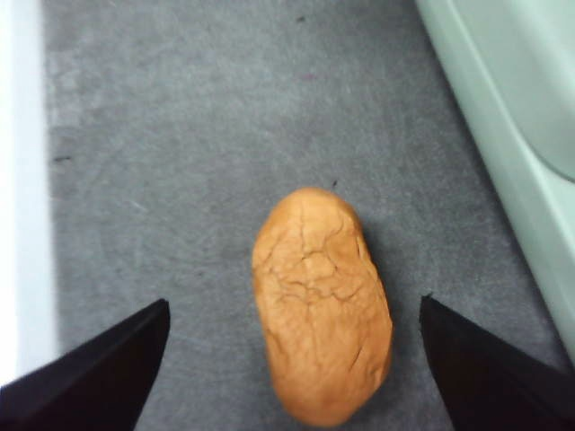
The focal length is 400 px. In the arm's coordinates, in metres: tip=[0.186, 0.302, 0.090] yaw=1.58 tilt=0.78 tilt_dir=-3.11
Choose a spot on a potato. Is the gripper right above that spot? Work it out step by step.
Potato: at (322, 305)
Spot straight below the gripper: (297, 322)
Gap right in the image ≈ 0.009 m
Gap up in the image ≈ 0.006 m
Image right, in the arm's axes = (cos(yaw), sin(yaw)) = (cos(1.58), sin(1.58)) = (-0.009, 1.000)
Image up, in the arm's axes = (-sin(yaw), cos(yaw)) = (-1.000, -0.009)
Move = gap right · image right + gap up · image up = 0.009 · (-0.009, 1.000) + 0.006 · (-1.000, -0.009) = (-0.006, 0.009) m
Target = tip + move = (0.186, 0.302) + (-0.006, 0.009) = (0.180, 0.311) m
Length of the move = √((-0.006)² + 0.009²) = 0.011 m
Lined up (within 0.02 m)? 0.011 < 0.02, so yes
